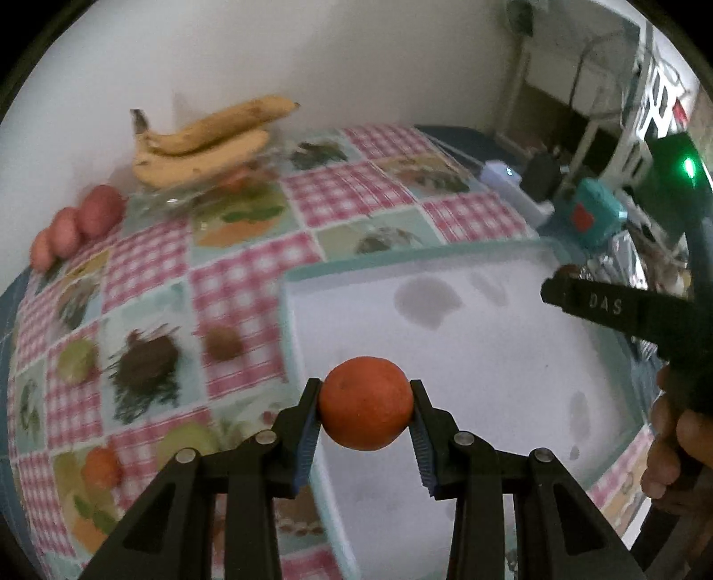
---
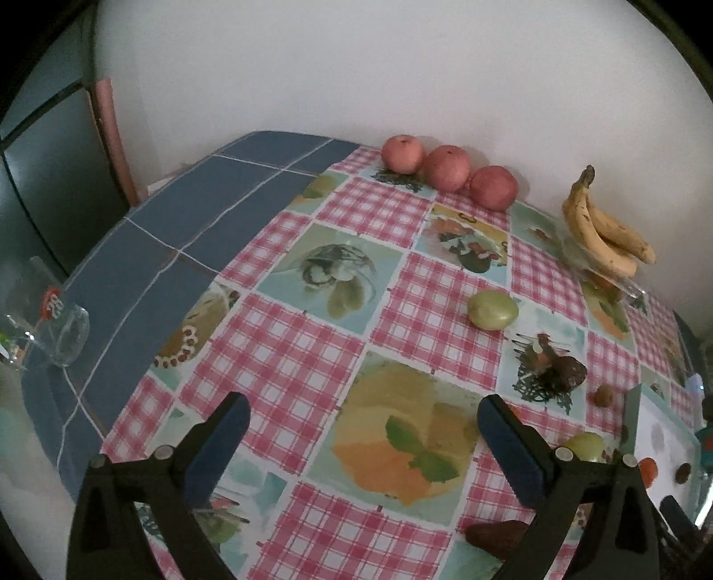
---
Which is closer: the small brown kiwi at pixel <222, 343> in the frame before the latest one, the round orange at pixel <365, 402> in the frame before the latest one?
Pretty sure it's the round orange.
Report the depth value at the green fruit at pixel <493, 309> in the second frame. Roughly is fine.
Somewhere near 23 cm.
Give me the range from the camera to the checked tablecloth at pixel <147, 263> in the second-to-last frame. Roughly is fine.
That's 23 cm.
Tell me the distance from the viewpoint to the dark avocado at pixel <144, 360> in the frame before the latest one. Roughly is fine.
I'd say 16 cm.
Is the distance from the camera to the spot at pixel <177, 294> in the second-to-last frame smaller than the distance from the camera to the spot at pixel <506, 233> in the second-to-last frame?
Yes
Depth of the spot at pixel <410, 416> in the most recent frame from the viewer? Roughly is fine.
Looks like 20 cm.
